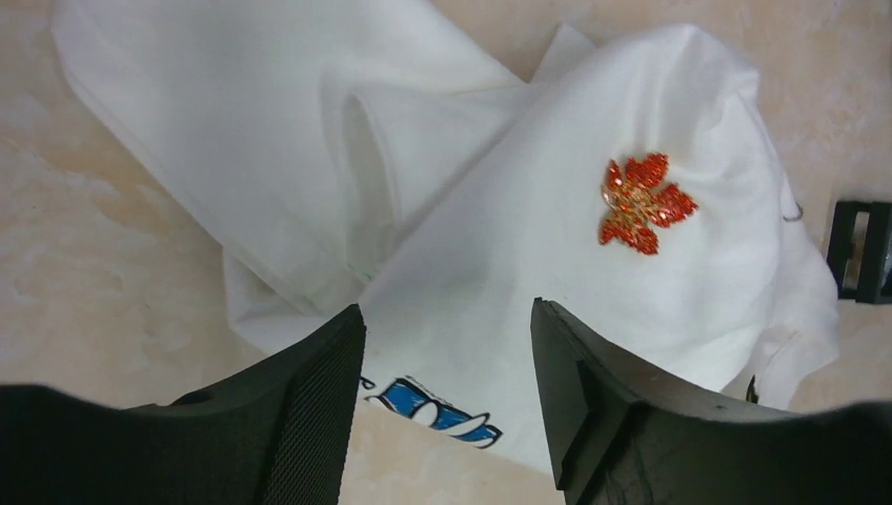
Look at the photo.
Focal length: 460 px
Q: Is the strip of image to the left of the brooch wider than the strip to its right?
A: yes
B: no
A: A
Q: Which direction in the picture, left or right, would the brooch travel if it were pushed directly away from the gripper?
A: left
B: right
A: B
